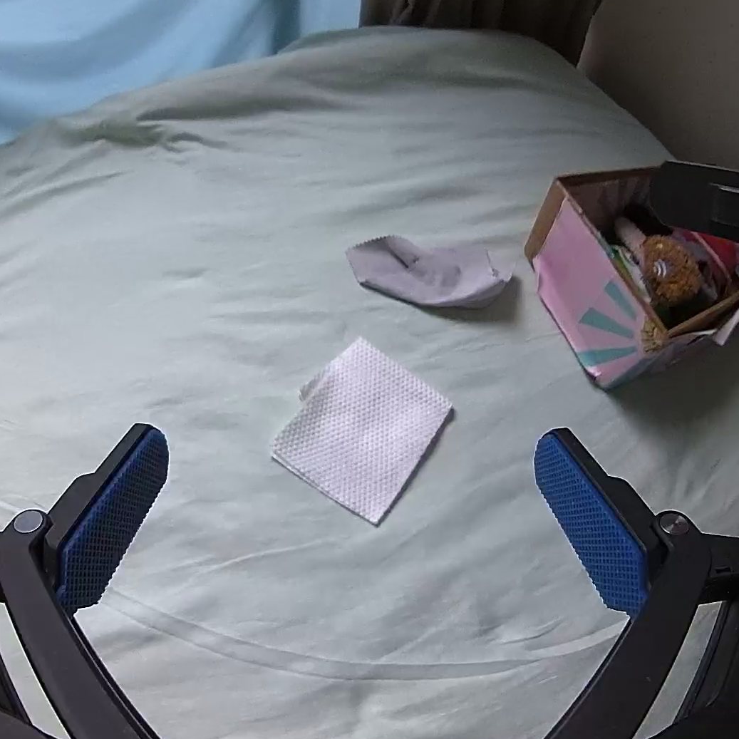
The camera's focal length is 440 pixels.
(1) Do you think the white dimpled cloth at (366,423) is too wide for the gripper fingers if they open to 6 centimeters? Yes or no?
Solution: Yes.
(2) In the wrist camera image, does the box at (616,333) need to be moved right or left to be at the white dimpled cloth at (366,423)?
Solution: Left.
